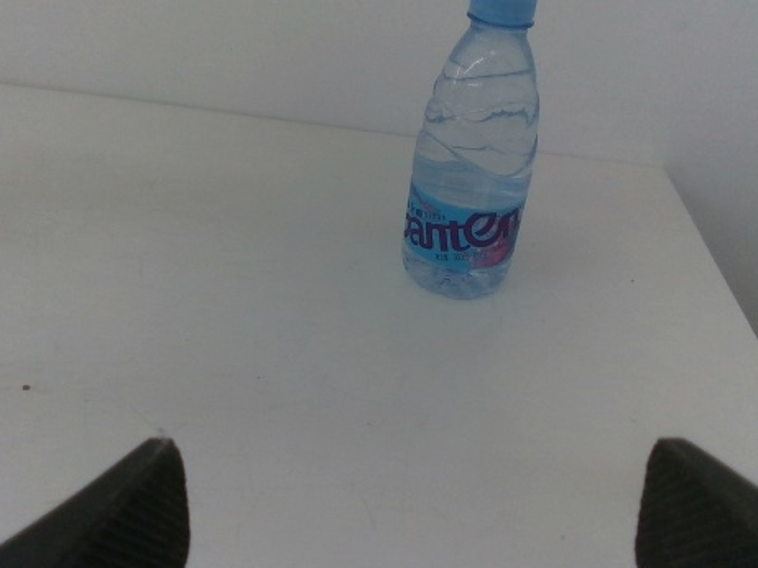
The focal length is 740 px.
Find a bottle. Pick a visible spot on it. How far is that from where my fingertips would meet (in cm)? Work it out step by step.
Where the fingertips would meet: at (410, 500), depth ≈ 11.9 cm
Bottle: at (476, 145), depth ≈ 38.5 cm
Forward = object depth − fingertip depth = 38.5 − 11.9 = 26.6 cm
Right of the fingertips ≈ 5.1 cm
Down from the fingertips ≈ -11.2 cm
Total distance = √(forward² + right² + down²) = √(26.6² + 5.1² + (-11.2)²) = 29.3 cm
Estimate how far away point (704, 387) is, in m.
0.387
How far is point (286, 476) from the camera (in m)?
0.306
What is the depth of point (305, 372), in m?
0.361
